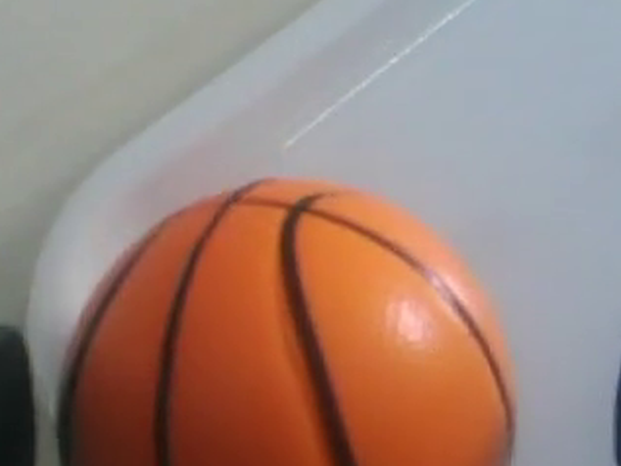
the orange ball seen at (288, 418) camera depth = 10cm
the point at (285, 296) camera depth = 11cm
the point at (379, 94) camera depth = 18cm
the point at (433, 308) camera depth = 11cm
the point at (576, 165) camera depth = 18cm
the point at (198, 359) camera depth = 11cm
